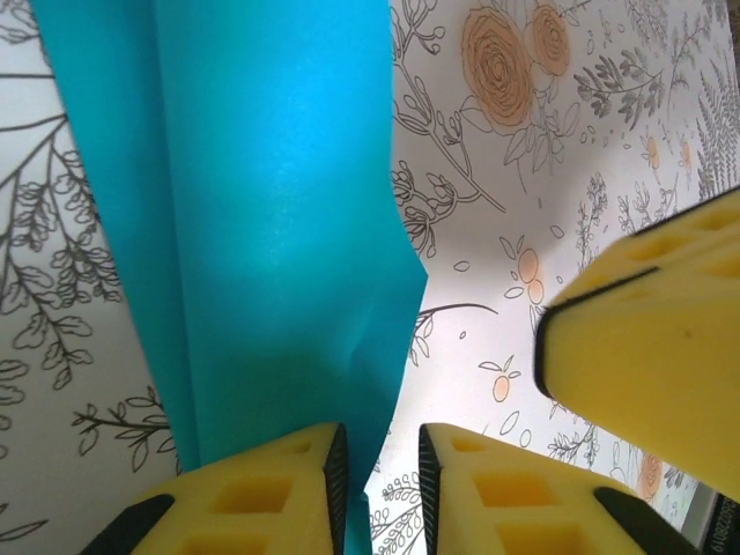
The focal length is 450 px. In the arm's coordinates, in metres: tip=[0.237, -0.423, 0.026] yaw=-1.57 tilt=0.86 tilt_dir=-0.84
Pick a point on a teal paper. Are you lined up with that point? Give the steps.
Teal paper: at (302, 276)
Spot straight below the gripper: (366, 437)
Gap right in the picture ≈ -0.020 m
Gap up in the picture ≈ 0.034 m
Picture right, in the arm's axes = (cos(yaw), sin(yaw)) = (cos(-1.57), sin(-1.57)) = (0.001, -1.000)
Picture up, in the arm's axes = (-sin(yaw), cos(yaw)) = (1.000, 0.001)
Move = gap right × picture right + gap up × picture up = -0.020 × (0.001, -1.000) + 0.034 × (1.000, 0.001) = (0.034, 0.020) m
New position = tip + move = (0.237, -0.423) + (0.034, 0.020) = (0.271, -0.403) m
Distance to move = √(0.034² + 0.020²) = 0.039 m
Lined up (within 0.02 m)? 0.039 ≥ 0.02, so no
